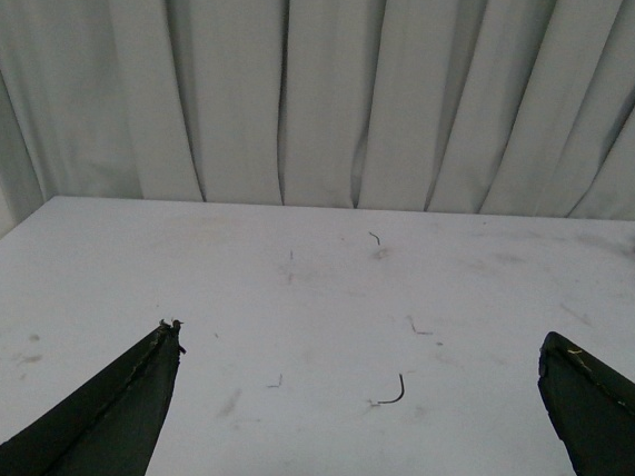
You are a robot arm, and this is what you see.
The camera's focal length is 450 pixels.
Of pixel (x=414, y=337) and pixel (x=460, y=258), which has the smaller depth? -> Pixel (x=414, y=337)
Which is closer to the camera if you compare pixel (x=36, y=154) and pixel (x=83, y=48)? -> Pixel (x=83, y=48)
Is pixel (x=634, y=146) at less than 1000 millimetres from the camera? Return a boolean. -> True
